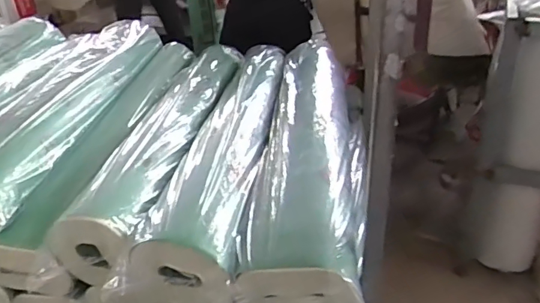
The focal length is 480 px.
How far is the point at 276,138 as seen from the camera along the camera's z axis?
1360mm

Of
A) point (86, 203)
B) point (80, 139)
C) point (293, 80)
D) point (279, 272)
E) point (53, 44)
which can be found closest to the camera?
point (279, 272)

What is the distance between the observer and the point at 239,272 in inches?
37.36

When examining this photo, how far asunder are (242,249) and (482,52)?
5.294 feet

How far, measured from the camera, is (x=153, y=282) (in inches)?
39.82

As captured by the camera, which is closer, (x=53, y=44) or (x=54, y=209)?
(x=54, y=209)

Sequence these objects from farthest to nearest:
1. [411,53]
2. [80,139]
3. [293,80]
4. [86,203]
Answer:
[411,53] > [293,80] > [80,139] > [86,203]

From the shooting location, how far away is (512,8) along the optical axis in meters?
1.61

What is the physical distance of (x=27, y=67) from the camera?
1714 millimetres

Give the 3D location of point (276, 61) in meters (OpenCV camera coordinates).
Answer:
(0.027, -0.361, 1.933)

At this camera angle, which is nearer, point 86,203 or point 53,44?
point 86,203

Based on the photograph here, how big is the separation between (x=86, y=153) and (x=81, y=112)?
15.4cm

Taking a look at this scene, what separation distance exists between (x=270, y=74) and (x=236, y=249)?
991mm

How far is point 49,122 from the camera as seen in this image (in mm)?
1336

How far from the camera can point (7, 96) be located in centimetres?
147.0

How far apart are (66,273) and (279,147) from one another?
621mm

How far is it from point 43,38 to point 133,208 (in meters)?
1.24

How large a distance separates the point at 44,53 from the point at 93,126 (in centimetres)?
57.8

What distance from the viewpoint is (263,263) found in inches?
37.25

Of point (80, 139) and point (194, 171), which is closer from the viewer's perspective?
point (194, 171)

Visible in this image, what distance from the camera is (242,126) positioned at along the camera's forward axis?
1386 mm

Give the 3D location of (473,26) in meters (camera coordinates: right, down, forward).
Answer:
(0.939, -0.580, 2.271)

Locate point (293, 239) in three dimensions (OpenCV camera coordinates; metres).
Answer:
(0.048, 0.180, 0.973)
